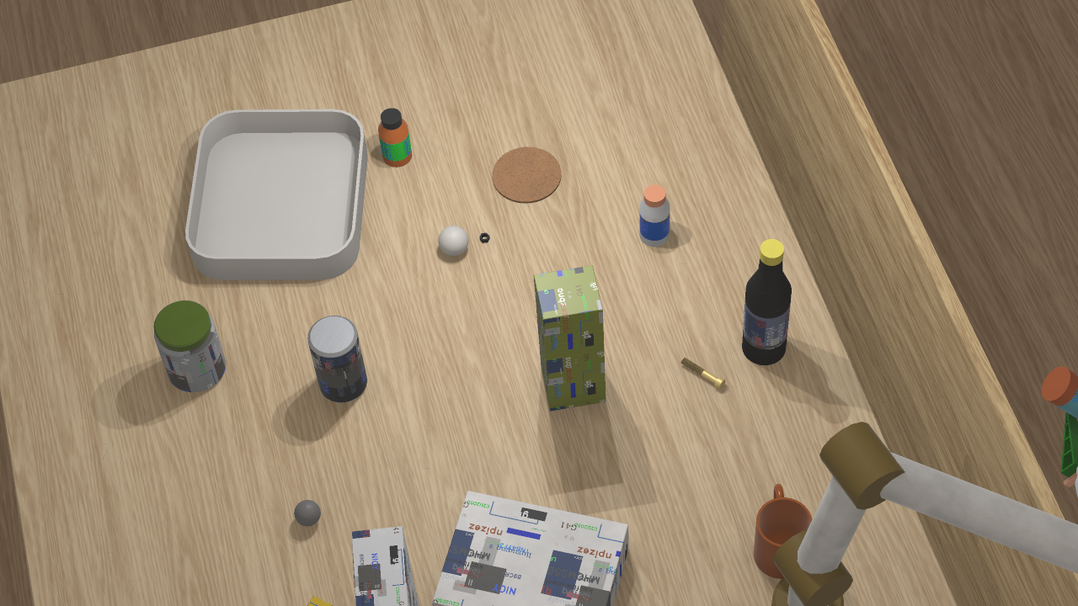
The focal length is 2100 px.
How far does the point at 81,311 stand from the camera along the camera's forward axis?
2.94 m

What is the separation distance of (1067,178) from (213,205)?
5.798 ft

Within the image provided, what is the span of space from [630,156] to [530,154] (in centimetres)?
14.6

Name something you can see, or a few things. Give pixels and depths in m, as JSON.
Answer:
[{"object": "box", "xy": [571, 337], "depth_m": 2.678}, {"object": "jar", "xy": [189, 346], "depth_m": 2.768}]

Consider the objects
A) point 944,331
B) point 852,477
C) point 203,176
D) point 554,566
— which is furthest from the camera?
point 203,176

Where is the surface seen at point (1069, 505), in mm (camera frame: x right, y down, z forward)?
(912, 348, 3607)

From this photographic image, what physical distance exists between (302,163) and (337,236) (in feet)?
0.48

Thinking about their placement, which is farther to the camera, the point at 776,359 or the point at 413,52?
the point at 413,52

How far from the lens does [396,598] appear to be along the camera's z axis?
7.929ft

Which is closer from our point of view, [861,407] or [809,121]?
[861,407]

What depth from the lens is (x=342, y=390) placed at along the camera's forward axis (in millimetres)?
2809

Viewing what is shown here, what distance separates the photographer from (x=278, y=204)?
3.03 metres

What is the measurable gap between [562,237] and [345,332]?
1.266 ft

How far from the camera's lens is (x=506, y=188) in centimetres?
302.7

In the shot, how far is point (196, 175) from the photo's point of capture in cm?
300.5

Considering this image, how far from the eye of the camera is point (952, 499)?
2.36 meters

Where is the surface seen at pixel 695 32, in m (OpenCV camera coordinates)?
(0.237, -0.411, 3.183)

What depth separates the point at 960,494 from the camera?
2358mm
